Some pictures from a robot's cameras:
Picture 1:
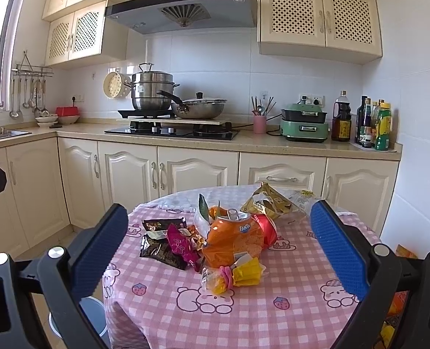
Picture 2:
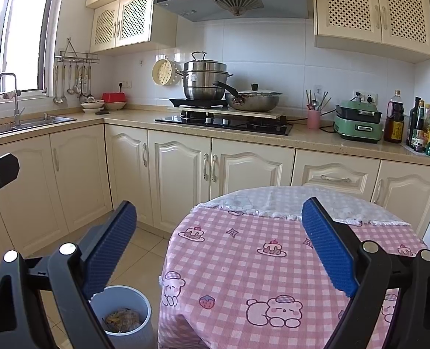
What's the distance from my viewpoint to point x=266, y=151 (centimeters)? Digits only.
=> 102.2
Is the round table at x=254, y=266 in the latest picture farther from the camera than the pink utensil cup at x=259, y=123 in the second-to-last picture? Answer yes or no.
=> No
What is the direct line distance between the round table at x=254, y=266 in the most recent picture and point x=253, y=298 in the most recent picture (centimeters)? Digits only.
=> 7.4
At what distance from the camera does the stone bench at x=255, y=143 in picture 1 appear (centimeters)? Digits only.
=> 107.4
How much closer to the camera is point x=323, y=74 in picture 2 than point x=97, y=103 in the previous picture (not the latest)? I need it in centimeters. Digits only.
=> 52.2
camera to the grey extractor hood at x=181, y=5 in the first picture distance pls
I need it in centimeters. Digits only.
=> 105.9
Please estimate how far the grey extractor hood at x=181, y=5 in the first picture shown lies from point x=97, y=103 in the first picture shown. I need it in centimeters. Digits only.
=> 118.7
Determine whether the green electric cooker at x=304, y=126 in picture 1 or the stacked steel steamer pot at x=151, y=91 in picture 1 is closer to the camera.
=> green electric cooker
